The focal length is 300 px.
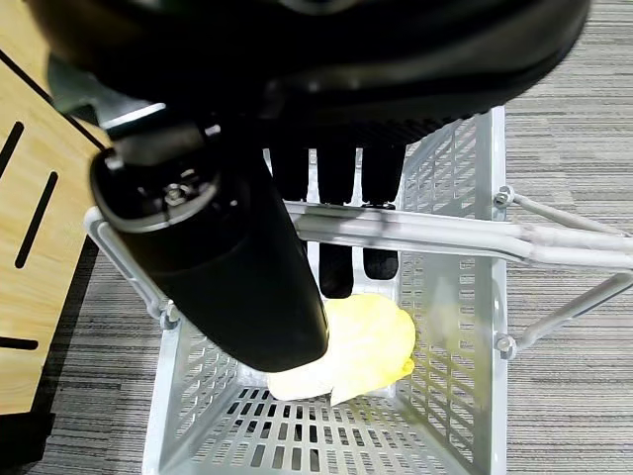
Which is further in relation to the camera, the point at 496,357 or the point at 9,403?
the point at 9,403

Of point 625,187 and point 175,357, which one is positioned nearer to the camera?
point 175,357

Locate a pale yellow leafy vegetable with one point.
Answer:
(358, 346)

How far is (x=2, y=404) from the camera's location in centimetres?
47.7

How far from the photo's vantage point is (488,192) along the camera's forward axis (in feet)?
0.763

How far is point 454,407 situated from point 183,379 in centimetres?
23.3

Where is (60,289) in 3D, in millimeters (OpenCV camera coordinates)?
(-504, 83, 591)

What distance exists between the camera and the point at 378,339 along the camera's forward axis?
1.114 feet

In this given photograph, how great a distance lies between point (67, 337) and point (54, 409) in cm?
14.2

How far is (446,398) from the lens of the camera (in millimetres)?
275

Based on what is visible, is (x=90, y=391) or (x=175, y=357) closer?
(x=175, y=357)

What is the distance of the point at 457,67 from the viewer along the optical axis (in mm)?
47

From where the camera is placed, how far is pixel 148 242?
0.060 metres

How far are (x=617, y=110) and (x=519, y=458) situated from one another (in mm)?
904

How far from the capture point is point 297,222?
0.106 meters

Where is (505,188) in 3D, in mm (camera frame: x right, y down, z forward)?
(143, -44, 225)

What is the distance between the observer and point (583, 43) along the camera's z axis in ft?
2.972
